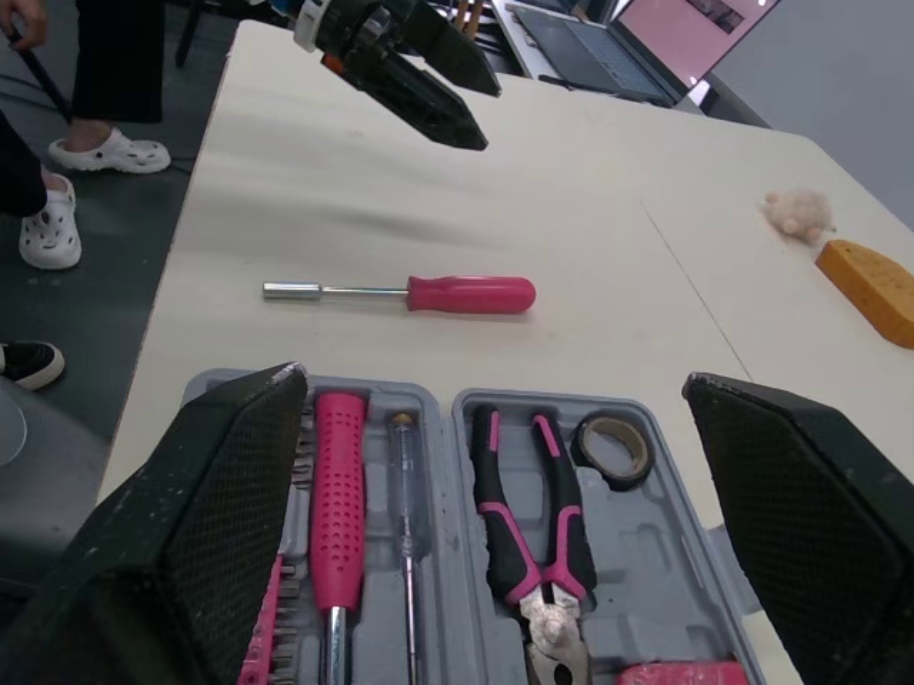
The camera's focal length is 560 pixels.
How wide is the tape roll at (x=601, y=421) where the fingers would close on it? Roughly 43 mm
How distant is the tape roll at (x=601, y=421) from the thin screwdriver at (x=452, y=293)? Roughly 122 mm
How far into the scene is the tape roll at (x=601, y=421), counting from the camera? Roughly 308 mm
